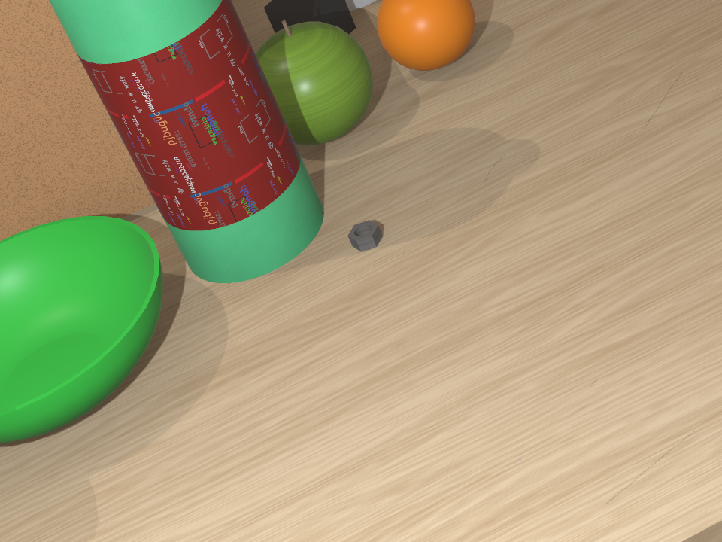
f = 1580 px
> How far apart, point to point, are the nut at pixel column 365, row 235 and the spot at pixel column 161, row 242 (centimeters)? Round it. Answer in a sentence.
In the real scene, the nut at pixel column 365, row 235 and the spot at pixel column 161, row 242 are separated by 15cm, point to point.
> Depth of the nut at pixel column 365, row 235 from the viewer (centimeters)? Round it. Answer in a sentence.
The nut at pixel column 365, row 235 has a depth from the camera of 89cm.
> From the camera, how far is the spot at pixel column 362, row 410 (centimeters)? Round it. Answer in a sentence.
Relative to the camera, the spot at pixel column 362, row 410 sits at a depth of 79cm.
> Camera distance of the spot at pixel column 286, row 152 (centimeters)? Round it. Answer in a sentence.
The camera is separated from the spot at pixel column 286, row 152 by 90cm.
